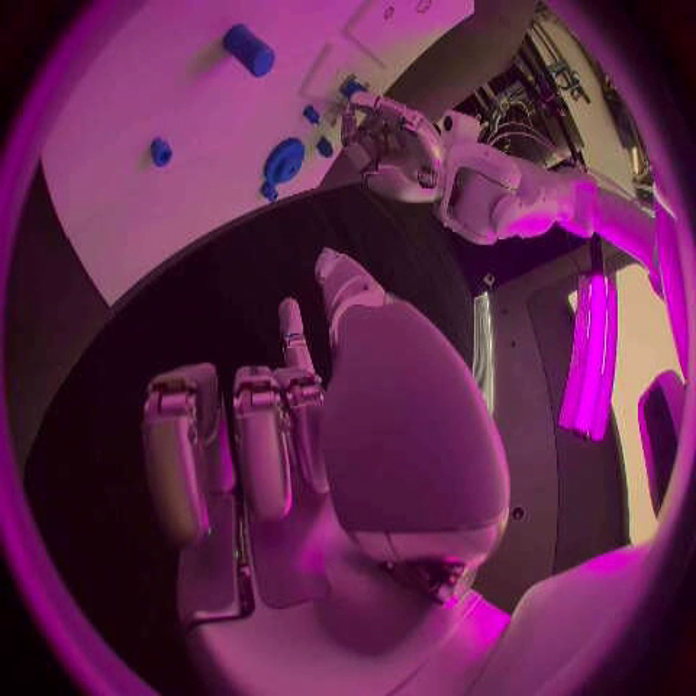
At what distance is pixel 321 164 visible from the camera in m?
0.297

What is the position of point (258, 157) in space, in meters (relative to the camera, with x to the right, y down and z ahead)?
(-0.100, -0.180, 0.177)

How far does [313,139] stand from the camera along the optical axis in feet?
0.726

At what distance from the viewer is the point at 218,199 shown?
180 millimetres

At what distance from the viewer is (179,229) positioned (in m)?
0.160

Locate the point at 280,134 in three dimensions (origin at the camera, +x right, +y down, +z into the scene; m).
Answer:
(-0.073, -0.199, 0.168)

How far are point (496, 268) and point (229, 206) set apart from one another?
283.8 centimetres

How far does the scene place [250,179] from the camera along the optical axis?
19.8 cm

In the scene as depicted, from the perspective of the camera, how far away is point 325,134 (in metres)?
0.225

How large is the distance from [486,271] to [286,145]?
8.945ft

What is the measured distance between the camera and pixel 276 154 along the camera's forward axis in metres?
0.187

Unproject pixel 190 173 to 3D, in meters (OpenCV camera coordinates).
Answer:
(-0.140, -0.129, 0.119)

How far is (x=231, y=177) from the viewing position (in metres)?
0.170

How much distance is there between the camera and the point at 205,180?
142 millimetres

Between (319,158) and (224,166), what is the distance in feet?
0.622

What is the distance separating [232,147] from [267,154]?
5.9cm
